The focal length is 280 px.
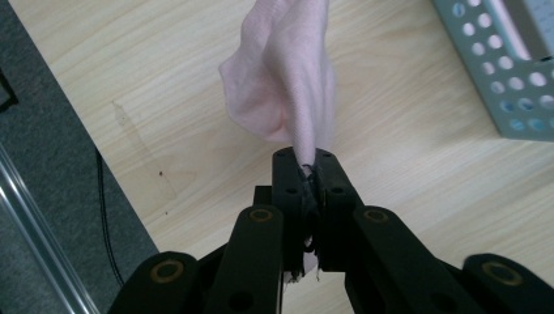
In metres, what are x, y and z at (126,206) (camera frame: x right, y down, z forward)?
(-0.462, 0.149, 0.863)

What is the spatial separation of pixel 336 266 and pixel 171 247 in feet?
0.607

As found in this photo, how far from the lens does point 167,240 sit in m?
0.230

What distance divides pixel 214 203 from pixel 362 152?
0.124m

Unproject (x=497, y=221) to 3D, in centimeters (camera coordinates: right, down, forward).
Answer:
(17.8, 5.2, 22.8)

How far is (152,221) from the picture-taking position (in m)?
0.229

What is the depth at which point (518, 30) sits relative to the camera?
14.6 centimetres

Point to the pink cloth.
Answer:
(288, 79)

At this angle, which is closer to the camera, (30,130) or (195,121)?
(195,121)

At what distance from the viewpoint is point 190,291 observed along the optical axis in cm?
5.2

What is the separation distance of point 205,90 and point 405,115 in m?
0.157

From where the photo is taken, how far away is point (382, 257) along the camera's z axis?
0.194 feet

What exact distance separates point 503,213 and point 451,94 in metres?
0.106

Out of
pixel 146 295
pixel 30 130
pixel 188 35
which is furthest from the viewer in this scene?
pixel 30 130

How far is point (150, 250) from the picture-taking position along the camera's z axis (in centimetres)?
87.1

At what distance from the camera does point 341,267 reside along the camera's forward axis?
0.082 meters

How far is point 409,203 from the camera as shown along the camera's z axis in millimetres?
227
